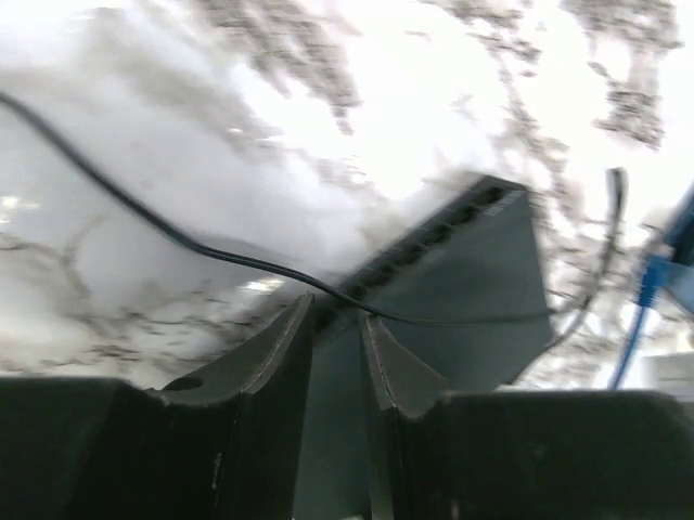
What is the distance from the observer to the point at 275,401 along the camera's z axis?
0.312 ft

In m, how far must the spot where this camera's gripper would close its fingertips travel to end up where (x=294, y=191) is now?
0.047

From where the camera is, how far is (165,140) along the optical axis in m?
0.126

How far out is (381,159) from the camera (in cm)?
16.2

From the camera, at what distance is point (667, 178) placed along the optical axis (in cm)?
26.2

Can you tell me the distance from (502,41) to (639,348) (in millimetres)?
292

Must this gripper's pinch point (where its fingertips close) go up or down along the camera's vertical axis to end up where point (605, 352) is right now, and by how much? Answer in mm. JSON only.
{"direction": "down", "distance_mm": 47}

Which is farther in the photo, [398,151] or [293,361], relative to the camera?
[398,151]

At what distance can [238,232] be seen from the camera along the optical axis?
0.483 feet

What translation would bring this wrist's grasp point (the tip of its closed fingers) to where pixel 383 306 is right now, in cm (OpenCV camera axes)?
(1.9, -0.3, 1.3)

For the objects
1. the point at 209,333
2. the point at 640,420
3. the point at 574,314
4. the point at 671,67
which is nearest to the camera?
the point at 640,420

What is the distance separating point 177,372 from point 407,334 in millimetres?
90

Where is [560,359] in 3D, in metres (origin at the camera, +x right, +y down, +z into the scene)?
(0.143, 0.064, 0.287)

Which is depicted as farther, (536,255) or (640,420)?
(536,255)

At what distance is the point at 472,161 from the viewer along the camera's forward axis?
18.4cm

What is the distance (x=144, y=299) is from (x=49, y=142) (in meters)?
0.054

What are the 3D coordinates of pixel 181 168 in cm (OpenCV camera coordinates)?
(-5.2, -3.0, 13.1)

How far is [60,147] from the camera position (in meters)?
0.114

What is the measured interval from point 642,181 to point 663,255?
0.062 meters

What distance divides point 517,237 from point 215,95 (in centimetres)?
13.1

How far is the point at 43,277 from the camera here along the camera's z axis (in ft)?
0.409

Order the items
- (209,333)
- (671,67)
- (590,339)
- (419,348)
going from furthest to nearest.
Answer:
(590,339)
(671,67)
(419,348)
(209,333)

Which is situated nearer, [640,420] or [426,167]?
[640,420]

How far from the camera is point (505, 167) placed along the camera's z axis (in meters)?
0.194

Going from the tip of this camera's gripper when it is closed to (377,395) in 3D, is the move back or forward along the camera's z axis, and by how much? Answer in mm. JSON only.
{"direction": "back", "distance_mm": 72}

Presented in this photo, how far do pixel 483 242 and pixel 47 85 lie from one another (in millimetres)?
152

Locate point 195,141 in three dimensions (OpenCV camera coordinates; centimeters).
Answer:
(-4.7, -3.8, 13.0)
